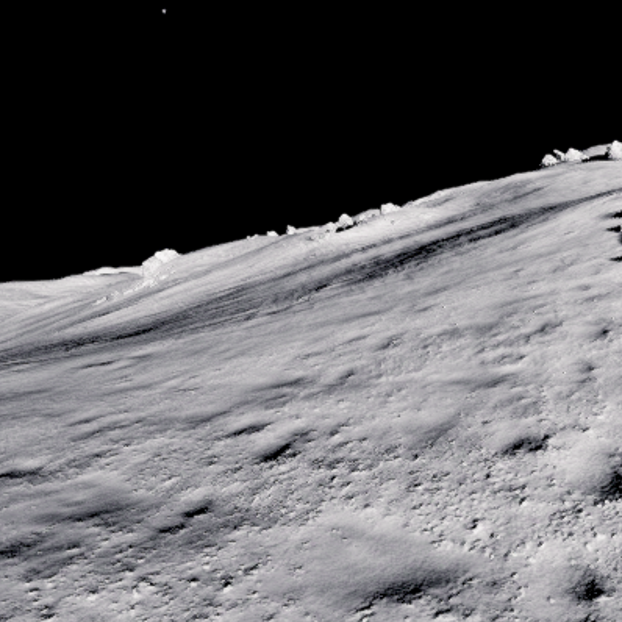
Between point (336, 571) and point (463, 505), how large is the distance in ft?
4.83

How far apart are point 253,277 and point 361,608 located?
38370mm

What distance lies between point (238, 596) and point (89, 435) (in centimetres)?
581

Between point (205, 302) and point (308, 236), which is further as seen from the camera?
point (308, 236)

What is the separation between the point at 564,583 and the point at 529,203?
4063cm

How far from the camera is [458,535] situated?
198 inches

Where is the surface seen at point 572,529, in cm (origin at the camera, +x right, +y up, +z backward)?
(242, -197, -478)

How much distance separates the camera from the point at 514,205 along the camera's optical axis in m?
41.8

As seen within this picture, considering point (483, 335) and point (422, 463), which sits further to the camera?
point (483, 335)

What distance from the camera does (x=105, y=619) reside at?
4714 mm

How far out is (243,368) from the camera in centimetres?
1171

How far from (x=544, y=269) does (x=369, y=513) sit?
10.0 metres

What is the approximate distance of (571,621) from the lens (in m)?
3.91

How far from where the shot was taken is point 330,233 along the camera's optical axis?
160ft

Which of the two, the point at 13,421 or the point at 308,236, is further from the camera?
the point at 308,236

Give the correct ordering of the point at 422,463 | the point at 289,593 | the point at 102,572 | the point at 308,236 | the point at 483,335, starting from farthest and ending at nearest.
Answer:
the point at 308,236
the point at 483,335
the point at 422,463
the point at 102,572
the point at 289,593

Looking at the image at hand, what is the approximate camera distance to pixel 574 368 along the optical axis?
25.2ft

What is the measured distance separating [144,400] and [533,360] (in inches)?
304

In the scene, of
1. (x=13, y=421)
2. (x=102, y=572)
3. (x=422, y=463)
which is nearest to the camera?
(x=102, y=572)

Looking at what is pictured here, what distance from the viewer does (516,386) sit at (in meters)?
7.58

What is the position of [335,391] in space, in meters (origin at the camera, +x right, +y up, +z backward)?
(0.45, -1.36, -9.07)

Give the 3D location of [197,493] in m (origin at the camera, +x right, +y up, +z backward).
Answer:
(-1.41, -2.25, -6.77)

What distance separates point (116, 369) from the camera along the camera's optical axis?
15.1 meters
